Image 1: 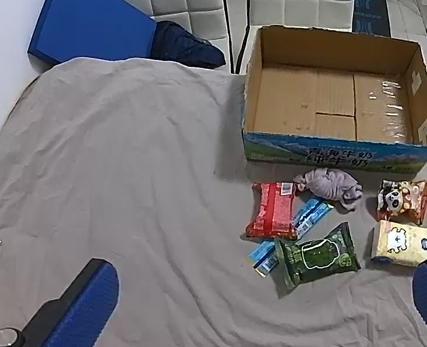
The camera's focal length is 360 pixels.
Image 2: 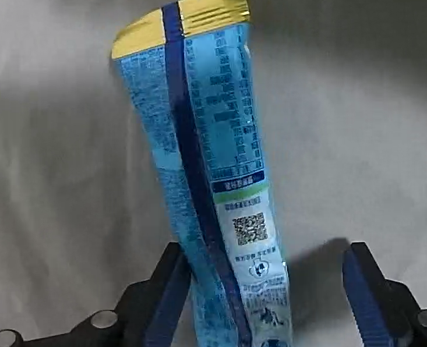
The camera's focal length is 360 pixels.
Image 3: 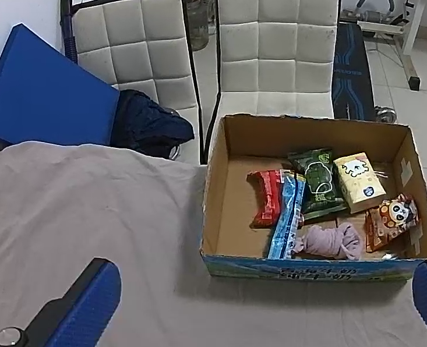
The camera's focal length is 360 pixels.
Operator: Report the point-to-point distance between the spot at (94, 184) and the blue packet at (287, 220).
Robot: 36.7 centimetres
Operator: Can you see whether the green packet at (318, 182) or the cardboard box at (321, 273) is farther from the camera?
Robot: The more distant is the green packet.
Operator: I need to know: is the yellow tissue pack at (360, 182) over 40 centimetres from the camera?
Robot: yep
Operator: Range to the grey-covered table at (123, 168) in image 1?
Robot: 64.0 centimetres.
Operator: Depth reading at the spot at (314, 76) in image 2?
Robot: Somewhere near 9.5 centimetres.
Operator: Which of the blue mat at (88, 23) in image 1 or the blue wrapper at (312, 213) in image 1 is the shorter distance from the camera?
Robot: Closer: the blue wrapper
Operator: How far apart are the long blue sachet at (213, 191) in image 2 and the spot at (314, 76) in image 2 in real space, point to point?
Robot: It comes to 4.3 centimetres.
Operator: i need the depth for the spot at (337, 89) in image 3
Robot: The spot at (337, 89) in image 3 sits about 156.1 centimetres away.
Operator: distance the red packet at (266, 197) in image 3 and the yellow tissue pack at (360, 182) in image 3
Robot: Close to 15.7 centimetres.
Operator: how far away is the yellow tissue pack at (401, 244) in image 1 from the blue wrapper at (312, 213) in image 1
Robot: It's about 15.2 centimetres.
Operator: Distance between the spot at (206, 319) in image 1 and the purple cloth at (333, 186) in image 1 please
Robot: That's roughly 28.8 centimetres.
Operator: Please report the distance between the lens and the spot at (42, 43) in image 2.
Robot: Maybe 10.2 centimetres.
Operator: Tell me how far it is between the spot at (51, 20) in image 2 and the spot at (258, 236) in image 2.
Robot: approx 9.4 centimetres
